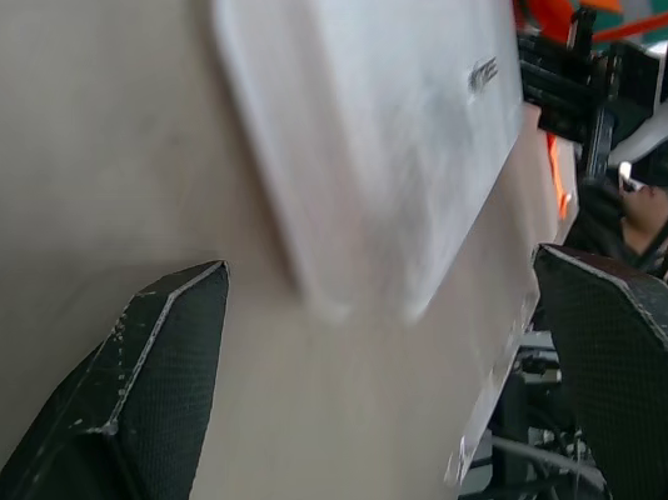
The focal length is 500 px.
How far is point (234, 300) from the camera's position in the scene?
0.10m

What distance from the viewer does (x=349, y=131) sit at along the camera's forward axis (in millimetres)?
101

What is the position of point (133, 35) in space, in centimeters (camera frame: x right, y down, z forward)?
(-3.6, -3.9, 8.9)

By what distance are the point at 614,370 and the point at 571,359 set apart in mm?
12

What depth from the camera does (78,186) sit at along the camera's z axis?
0.08 meters

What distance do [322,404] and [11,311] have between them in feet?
0.27

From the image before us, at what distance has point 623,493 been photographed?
0.07m

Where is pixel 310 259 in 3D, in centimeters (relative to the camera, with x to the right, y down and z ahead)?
(-0.6, 0.2, 11.9)

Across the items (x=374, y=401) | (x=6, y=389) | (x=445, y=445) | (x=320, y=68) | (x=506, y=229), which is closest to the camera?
(x=6, y=389)

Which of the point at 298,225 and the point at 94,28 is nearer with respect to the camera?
the point at 94,28

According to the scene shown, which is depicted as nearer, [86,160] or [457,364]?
[86,160]

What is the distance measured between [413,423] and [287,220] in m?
0.11

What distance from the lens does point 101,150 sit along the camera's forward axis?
8.5 centimetres

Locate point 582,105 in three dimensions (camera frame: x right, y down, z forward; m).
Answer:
(0.132, -0.077, 0.259)

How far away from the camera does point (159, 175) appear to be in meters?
0.09

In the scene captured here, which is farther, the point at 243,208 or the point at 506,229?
the point at 506,229

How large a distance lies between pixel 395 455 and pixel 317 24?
144 mm

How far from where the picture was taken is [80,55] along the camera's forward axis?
0.267 ft

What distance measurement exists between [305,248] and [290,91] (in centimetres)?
3.7

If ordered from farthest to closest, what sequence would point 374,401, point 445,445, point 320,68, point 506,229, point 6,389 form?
point 506,229
point 445,445
point 374,401
point 320,68
point 6,389

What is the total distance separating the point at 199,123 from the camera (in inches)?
3.85

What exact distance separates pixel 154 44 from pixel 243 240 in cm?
4.2

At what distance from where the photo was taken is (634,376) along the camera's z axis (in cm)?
6.6
